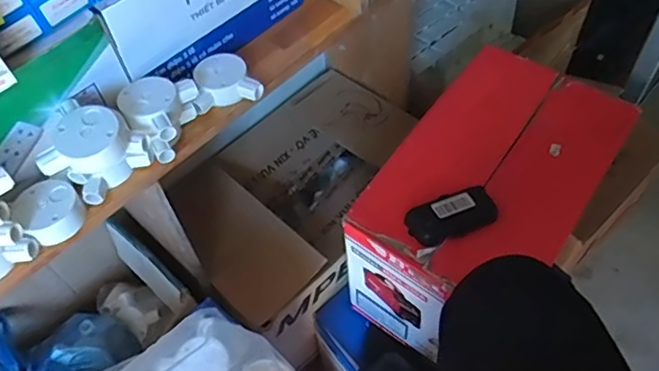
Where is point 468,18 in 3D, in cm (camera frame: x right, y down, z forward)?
(31.7, -38.0, 123.8)

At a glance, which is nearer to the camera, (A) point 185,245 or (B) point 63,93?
(B) point 63,93

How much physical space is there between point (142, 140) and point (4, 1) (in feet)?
0.586

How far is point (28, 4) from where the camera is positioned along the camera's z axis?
0.514m

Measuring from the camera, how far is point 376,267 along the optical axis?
70.0 centimetres

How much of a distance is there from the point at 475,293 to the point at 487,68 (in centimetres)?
44.7

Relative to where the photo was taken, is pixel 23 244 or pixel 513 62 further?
pixel 513 62

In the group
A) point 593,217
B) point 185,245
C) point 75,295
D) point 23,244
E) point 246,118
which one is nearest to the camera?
point 23,244

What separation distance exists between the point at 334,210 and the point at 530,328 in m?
0.526

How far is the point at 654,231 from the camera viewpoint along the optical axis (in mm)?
1239

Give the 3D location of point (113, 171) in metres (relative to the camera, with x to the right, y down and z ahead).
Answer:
(-0.241, -0.015, 0.607)

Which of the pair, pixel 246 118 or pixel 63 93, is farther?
pixel 246 118

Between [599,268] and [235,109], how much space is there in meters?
0.995

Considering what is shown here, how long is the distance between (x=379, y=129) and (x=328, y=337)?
0.381 m

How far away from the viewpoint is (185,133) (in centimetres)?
66.9

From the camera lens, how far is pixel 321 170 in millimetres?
1053

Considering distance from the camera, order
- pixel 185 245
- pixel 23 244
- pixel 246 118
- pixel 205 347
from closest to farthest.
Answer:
pixel 23 244, pixel 205 347, pixel 185 245, pixel 246 118

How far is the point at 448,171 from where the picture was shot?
2.504ft

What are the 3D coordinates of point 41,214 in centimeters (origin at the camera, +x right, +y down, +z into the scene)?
(-29.7, 3.0, 56.0)

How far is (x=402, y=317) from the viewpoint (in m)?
0.760

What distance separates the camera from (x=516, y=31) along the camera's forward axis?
135.7cm

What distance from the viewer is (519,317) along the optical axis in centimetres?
45.1

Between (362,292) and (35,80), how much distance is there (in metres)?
0.507
